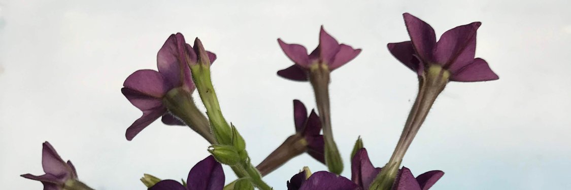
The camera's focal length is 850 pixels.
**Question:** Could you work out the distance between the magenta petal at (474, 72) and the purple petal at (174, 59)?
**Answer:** Approx. 11.7 cm.

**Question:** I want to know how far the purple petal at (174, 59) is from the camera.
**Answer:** Approx. 32.8 cm.

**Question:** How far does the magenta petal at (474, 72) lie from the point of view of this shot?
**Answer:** Approx. 32.9 cm.

